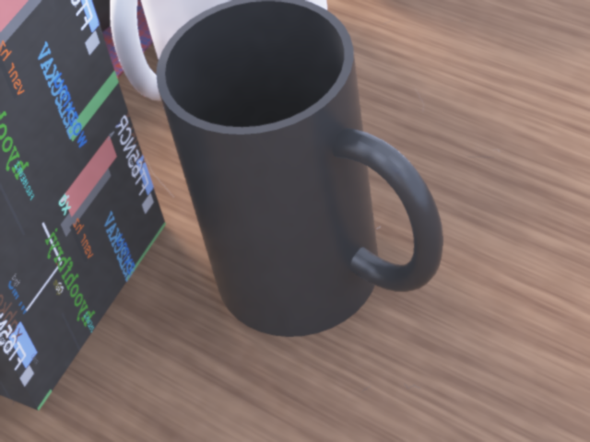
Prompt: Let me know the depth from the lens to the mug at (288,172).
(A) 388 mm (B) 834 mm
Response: (A)

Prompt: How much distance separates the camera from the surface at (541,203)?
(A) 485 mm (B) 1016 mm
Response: (A)

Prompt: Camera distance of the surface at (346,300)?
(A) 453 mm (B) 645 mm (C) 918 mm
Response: (A)

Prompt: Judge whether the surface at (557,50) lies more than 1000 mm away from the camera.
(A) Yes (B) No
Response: (B)

